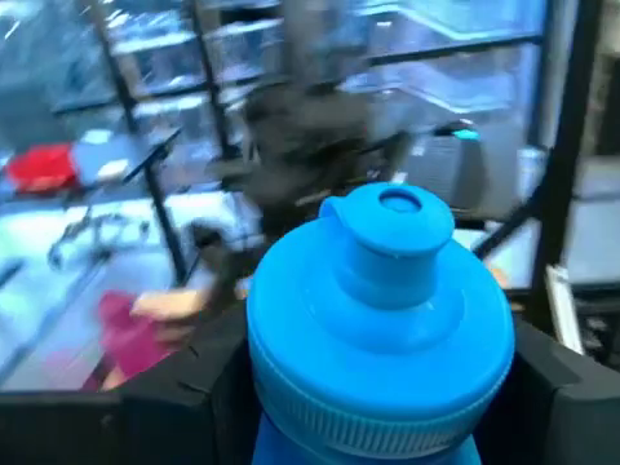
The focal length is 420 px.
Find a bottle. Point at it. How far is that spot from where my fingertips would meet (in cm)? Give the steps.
Where the fingertips would meet: at (347, 309), depth ≈ 11.0 cm
Bottle: at (381, 337), depth ≈ 7.4 cm
Forward = object depth - fingertip depth = 7.4 - 11.0 = -3.6 cm
Right of the fingertips ≈ 0.3 cm
Down from the fingertips ≈ -0.1 cm
Total distance = √(forward² + right² + down²) = √((-3.6)² + 0.3² + (-0.1)²) = 3.6 cm
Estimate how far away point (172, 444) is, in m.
0.064
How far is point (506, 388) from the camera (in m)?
0.082
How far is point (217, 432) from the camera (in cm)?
7.4
